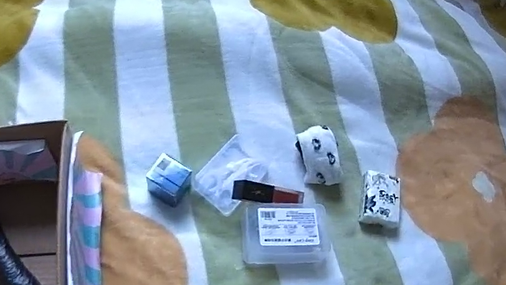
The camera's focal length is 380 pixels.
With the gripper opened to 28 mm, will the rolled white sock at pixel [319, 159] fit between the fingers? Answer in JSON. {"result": false}
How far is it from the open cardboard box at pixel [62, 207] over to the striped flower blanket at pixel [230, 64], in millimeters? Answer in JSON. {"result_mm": 290}
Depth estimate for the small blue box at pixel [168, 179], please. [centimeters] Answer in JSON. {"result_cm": 39}
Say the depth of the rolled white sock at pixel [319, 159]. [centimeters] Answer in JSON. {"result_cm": 42}
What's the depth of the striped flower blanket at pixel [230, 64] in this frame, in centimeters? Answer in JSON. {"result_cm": 48}
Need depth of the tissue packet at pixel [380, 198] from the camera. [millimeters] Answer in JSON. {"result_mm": 425}
